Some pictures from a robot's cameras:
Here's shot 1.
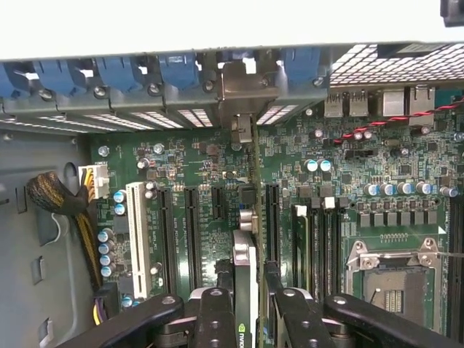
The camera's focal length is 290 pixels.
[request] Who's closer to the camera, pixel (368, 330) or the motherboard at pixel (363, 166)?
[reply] pixel (368, 330)
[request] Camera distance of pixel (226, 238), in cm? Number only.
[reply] 22.1
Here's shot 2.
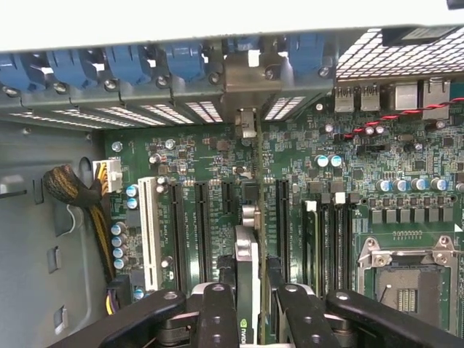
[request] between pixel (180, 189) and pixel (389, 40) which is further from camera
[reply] pixel (180, 189)
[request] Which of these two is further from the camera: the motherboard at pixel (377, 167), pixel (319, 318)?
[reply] motherboard at pixel (377, 167)
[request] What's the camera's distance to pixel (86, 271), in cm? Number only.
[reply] 20.3
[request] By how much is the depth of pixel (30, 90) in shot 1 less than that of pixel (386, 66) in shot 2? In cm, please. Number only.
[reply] 5.1
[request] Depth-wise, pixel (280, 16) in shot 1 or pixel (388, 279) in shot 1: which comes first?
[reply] pixel (280, 16) in shot 1
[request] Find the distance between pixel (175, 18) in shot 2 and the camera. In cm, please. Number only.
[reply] 6.7
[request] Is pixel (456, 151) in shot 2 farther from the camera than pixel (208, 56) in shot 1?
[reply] yes
